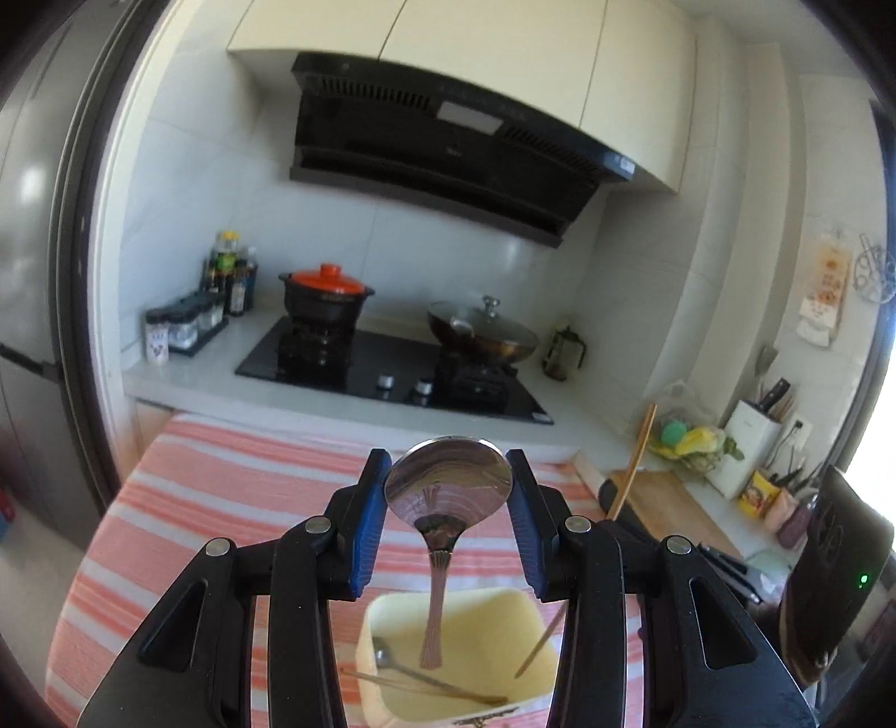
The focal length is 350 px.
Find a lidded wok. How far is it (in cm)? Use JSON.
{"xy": [482, 336], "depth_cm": 79.0}
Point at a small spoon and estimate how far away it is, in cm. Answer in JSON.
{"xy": [387, 661], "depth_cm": 25.6}
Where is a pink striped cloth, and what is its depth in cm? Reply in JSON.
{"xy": [236, 493], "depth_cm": 42.2}
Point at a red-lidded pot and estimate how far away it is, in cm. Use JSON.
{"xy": [328, 292], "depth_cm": 73.6}
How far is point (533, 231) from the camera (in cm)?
102.5
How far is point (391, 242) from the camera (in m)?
1.044
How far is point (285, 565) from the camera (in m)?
0.061
